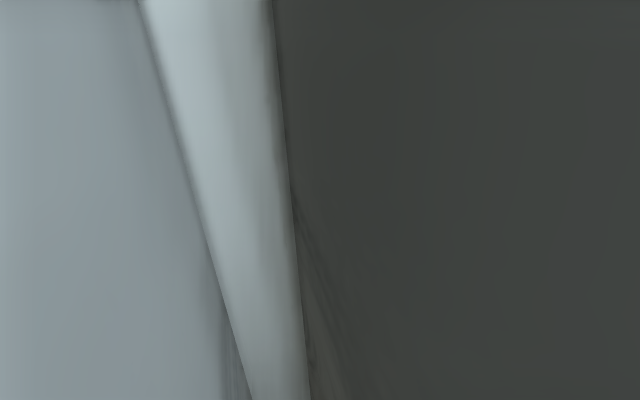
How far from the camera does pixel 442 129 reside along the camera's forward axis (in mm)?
85

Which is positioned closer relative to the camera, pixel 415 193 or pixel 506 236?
pixel 506 236

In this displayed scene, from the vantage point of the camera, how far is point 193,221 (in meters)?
0.34

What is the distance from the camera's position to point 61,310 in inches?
3.88

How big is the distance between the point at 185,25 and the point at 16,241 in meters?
0.32

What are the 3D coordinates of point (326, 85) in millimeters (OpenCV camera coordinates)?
(5, -92, 181)

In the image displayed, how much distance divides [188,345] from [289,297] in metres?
0.30

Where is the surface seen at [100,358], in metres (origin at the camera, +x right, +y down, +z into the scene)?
(-0.113, 0.082, 0.115)

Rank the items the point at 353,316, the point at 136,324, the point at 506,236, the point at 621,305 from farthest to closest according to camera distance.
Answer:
1. the point at 353,316
2. the point at 136,324
3. the point at 506,236
4. the point at 621,305

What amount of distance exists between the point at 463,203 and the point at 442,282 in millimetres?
38

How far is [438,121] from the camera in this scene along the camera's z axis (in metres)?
0.09

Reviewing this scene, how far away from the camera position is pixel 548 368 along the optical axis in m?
0.07

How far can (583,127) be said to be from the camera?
0.165ft

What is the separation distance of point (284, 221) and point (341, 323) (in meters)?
0.23

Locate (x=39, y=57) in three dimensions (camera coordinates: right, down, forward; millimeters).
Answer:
(-139, -70, 111)

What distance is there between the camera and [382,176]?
0.13m

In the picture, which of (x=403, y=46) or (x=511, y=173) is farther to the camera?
(x=403, y=46)

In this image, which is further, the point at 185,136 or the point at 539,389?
the point at 185,136

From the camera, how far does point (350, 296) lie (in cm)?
21.0

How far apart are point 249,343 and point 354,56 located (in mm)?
610

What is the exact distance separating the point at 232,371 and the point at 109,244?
16.23 inches

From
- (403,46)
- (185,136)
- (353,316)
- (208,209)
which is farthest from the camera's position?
(208,209)

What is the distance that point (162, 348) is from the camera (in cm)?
18.0
